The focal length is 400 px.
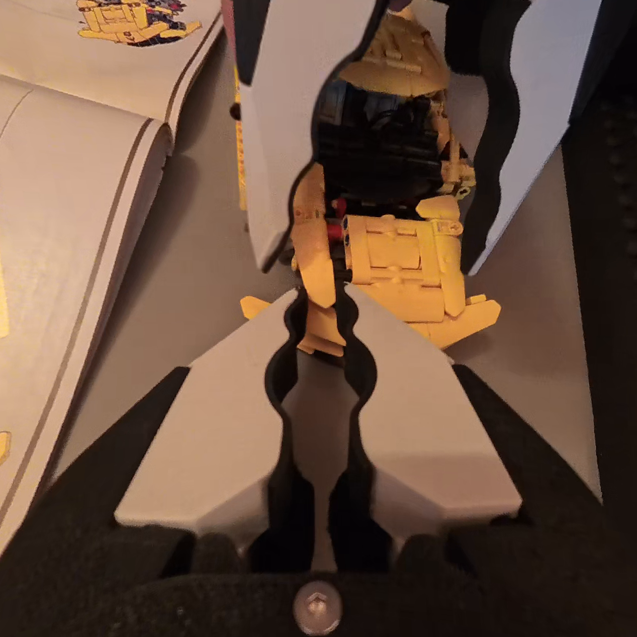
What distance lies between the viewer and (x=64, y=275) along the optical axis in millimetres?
159

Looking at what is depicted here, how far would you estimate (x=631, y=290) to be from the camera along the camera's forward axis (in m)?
0.229

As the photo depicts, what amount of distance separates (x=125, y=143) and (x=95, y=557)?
16.9 cm

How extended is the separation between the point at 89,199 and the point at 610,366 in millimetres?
262

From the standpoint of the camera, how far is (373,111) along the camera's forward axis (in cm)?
20.2

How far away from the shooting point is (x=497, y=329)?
21.8 centimetres

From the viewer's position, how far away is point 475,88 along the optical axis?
32.1cm

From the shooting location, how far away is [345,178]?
18.4 cm

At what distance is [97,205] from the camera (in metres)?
0.167

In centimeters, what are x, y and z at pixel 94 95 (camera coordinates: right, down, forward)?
(-11.1, -11.1, 20.6)

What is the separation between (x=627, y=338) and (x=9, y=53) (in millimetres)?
349

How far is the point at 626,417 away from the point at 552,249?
0.114 m

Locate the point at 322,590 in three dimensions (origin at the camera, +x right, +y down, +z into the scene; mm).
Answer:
(1, 35, 51)

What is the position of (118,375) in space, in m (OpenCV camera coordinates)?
(-0.078, 0.023, 0.161)

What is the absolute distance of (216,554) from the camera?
5.8 cm

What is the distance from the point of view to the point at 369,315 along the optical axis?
0.376 ft
